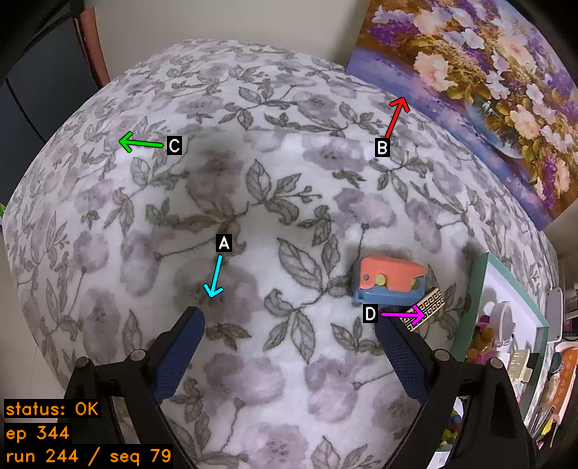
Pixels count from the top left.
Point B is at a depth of 0.313 metres.
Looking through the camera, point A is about 0.175 metres away.
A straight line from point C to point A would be 0.264 metres long.
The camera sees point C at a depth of 0.223 metres.
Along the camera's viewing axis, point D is 0.171 metres out.
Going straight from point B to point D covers 0.387 metres.
